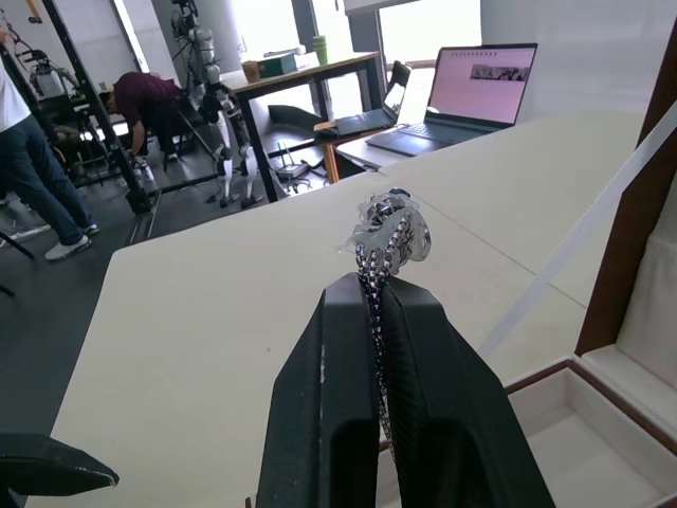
Is the gap between the camera and pixel (498, 401) smaller than 0.16 meters?
yep
How far is pixel (419, 240) from pixel (498, 401)?
0.054 meters
Compare the depth of pixel (419, 240) and pixel (671, 411). Which is farther?
pixel (671, 411)
Is pixel (647, 315) more than 0.3 meters from where the picture was taken?
nope
What's the camera depth reading for pixel (331, 295)?
0.084 meters
